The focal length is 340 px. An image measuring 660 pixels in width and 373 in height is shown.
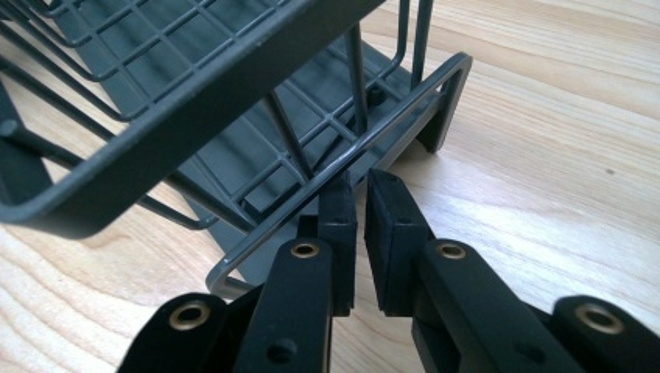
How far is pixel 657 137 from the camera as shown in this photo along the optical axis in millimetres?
135

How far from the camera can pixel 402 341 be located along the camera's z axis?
12.1 centimetres

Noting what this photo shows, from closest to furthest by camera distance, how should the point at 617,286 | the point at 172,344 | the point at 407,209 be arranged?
1. the point at 172,344
2. the point at 407,209
3. the point at 617,286

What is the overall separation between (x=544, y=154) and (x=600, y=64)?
0.055m

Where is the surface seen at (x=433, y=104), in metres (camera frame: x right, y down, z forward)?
(0.033, -0.025, 0.106)

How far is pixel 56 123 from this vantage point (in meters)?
0.190

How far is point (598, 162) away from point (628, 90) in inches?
1.53

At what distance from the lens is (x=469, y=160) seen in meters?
0.143

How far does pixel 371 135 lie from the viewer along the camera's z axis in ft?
0.299

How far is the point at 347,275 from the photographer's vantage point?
0.077 meters

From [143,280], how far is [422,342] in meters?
0.125

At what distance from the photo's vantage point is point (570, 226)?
0.416ft

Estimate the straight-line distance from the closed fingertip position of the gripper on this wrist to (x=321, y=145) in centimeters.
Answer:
2.7

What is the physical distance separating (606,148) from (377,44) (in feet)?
0.371

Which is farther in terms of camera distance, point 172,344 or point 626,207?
point 626,207

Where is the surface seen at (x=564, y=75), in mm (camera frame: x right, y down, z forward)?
(106, -50, 152)

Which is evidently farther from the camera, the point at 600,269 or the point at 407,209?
the point at 600,269

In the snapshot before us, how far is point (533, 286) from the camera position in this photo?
0.397 ft

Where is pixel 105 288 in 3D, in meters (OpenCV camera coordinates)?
(-0.098, 0.045, 0.147)

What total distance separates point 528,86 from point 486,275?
0.125m

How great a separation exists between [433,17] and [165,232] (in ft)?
0.561

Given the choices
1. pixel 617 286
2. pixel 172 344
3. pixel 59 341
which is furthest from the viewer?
pixel 59 341

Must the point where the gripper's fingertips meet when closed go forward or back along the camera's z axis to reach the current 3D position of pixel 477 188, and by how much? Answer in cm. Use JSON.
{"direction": "forward", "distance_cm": 2.5}

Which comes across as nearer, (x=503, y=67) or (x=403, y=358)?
(x=403, y=358)

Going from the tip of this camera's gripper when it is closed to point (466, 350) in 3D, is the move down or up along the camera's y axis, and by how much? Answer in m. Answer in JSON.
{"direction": "down", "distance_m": 0.019}

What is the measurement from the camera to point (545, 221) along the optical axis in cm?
12.9

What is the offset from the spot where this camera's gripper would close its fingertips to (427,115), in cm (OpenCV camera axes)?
(2.3, -2.9, -0.3)
